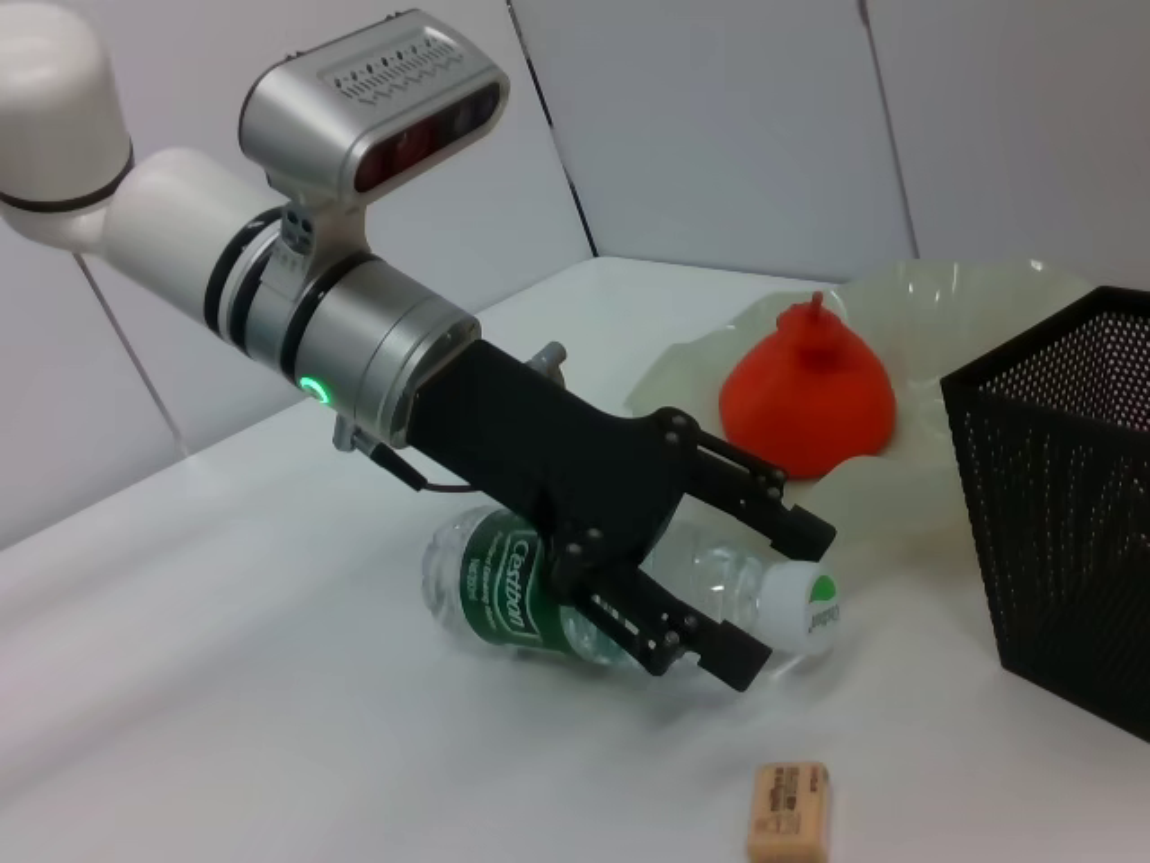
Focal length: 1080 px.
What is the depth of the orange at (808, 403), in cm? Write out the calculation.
True size ≈ 7.4 cm
Endpoints: (756, 346), (855, 455)
Apparent size = √((855 − 756)² + (455 − 346)²) = 147 px
Depth = focal length × true size / apparent size = 1080 × 7.4 / 147 = 54.4 cm
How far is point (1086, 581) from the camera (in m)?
0.316
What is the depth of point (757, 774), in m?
0.352
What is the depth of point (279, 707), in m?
0.505
